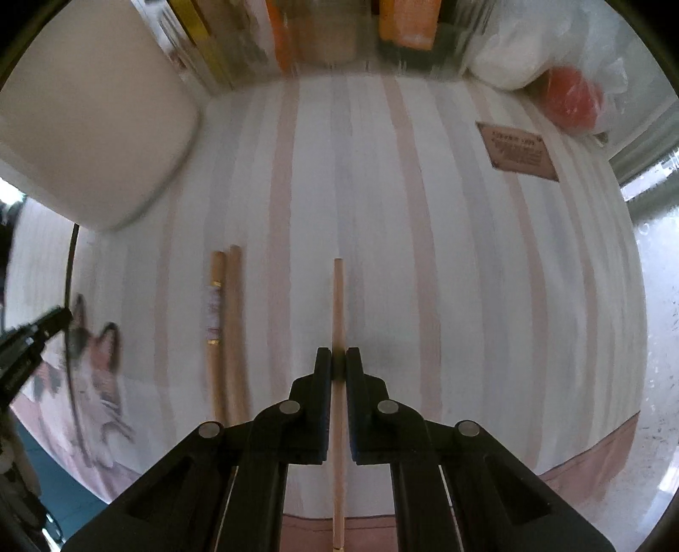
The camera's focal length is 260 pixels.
(1) What is the depth value of the striped cloth located at <424, 212>? Give it in centimetres. A rough figure will do. Just the number.
Solution: 13
(2) What is the distance between the camera and the spot at pixel <531, 299>? Give it in centimetres. A rough figure will do. Just the number.
Solution: 12
(3) How much distance separates the camera from the brown label located at <517, 153>? Give it in centimetres. A rough figure will do. Just the number.
Solution: 13
(4) Distance, the light wooden chopstick located at <338, 297> to the striped cloth located at <424, 212>? Give it in centimetres. A rough figure will do. Just the number.
Solution: 6
